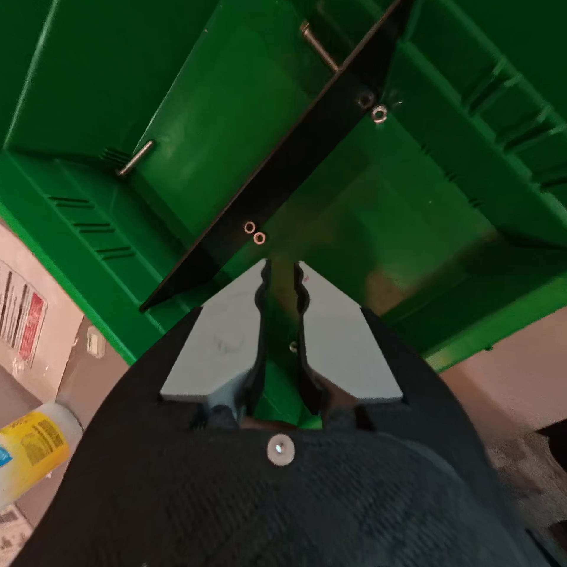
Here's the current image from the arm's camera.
### Please identify which of the spot at (128, 263) and the spot at (340, 293) is nearest the camera.
the spot at (340, 293)

### Distance, the spot at (213, 154) to the spot at (303, 189)? No need to be exact.
approximately 8 cm

### how far away is the spot at (303, 189) from the camera in this shot
No need to be exact.
approximately 18 cm

### Given the spot at (213, 154) and the spot at (356, 44), return the one closer to the camera.
the spot at (356, 44)

### How far back from the lens is the spot at (108, 62)? No need to be exact.
approximately 16 cm

### Where along the depth axis is the spot at (147, 193), counting from the camera? No need to be exact.
approximately 22 cm

### What distance is there between the spot at (340, 293) and the spot at (108, 62)? No need to be exact.
approximately 21 cm

